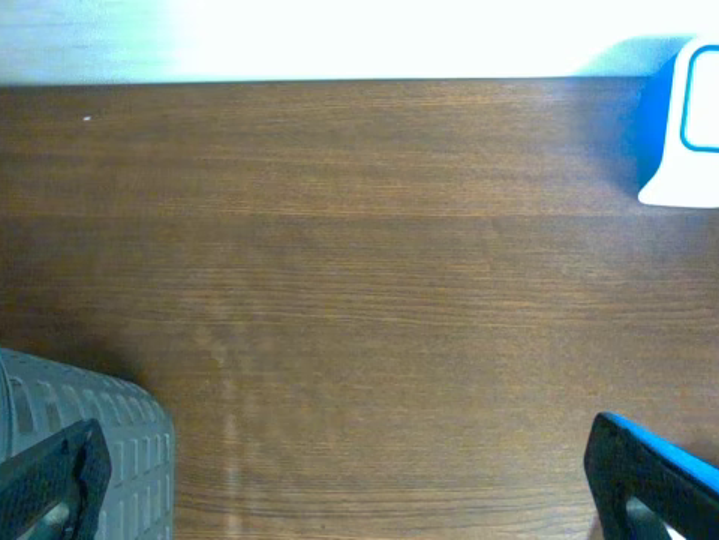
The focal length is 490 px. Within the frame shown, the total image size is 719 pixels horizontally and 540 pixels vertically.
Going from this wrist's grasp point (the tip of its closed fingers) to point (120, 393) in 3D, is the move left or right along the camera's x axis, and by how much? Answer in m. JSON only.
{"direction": "left", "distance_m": 0.170}

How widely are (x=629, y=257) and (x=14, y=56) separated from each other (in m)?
0.639

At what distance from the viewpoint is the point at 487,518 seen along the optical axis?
15.91 inches

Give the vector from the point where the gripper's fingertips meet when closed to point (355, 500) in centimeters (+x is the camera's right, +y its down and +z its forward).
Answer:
(0.0, 16.1, 31.5)

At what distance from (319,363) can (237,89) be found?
29.9cm

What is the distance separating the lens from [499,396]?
0.428m

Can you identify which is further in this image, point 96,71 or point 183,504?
point 96,71

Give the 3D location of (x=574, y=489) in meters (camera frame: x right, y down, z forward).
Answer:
(0.180, 0.184, 0.407)

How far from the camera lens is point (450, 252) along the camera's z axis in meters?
0.461

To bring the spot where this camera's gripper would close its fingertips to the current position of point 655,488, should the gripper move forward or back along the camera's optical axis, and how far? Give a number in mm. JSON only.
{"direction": "back", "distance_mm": 21}

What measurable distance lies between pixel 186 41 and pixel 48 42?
0.137 meters

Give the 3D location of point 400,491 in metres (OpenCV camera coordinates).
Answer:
(0.035, 0.187, 0.411)

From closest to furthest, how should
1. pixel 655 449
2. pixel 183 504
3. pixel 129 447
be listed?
pixel 655 449
pixel 129 447
pixel 183 504

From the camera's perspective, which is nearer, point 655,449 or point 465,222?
point 655,449

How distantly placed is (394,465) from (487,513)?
0.280ft

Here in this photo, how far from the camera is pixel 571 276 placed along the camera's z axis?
1.486 feet

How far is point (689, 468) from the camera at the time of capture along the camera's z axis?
71 millimetres

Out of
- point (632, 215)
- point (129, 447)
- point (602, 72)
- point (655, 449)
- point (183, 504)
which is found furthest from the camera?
point (602, 72)

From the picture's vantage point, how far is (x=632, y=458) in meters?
0.079

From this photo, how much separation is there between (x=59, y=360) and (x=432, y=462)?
1.163 feet

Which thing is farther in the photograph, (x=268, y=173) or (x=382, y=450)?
(x=268, y=173)

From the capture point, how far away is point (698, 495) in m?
0.066

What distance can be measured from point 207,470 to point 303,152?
311 millimetres

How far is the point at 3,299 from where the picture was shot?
0.463 metres

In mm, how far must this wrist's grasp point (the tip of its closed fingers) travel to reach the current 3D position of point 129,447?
284

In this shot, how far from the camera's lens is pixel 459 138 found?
490mm

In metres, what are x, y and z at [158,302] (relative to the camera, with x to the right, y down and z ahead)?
(-0.192, 0.031, 0.458)
